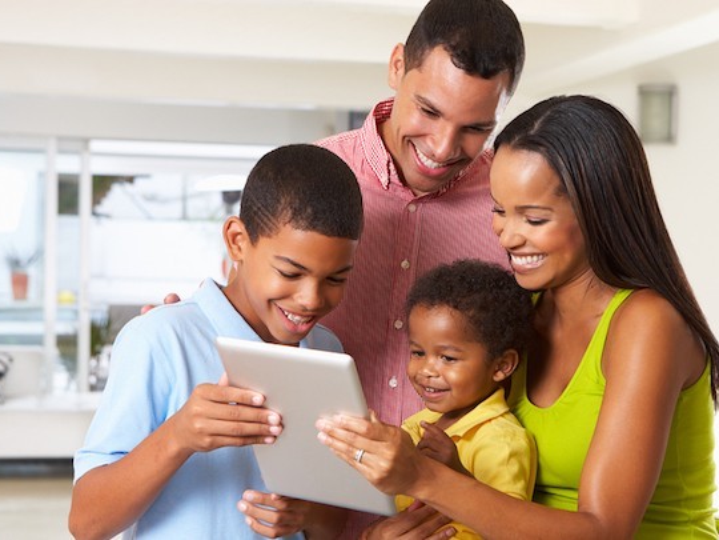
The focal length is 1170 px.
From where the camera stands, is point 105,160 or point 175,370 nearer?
point 175,370

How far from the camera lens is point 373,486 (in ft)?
5.21

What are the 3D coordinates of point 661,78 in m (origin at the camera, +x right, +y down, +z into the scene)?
(1.97, -1.25, 7.61)

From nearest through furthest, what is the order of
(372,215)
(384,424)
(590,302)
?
(384,424), (590,302), (372,215)

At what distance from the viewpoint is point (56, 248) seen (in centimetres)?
1005

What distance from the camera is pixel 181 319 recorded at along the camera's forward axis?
1811 millimetres

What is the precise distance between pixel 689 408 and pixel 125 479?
0.83 meters

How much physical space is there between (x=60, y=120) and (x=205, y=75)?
7.75ft

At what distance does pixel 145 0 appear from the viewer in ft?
22.3

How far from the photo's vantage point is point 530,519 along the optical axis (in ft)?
5.22

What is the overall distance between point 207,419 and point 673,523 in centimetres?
74

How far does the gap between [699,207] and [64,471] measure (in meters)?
4.73

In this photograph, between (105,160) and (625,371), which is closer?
(625,371)

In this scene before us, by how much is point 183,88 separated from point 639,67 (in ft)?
10.1

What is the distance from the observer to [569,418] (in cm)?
177

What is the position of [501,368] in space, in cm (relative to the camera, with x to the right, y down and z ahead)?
(24, 17, 197)

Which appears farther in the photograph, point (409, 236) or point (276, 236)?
point (409, 236)

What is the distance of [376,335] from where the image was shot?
224 centimetres

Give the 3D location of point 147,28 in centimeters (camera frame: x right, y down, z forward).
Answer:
(-123, -140, 683)

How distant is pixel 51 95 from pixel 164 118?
2.50m

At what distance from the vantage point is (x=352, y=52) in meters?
7.01

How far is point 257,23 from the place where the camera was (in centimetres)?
701

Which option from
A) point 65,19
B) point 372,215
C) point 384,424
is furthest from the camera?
point 65,19
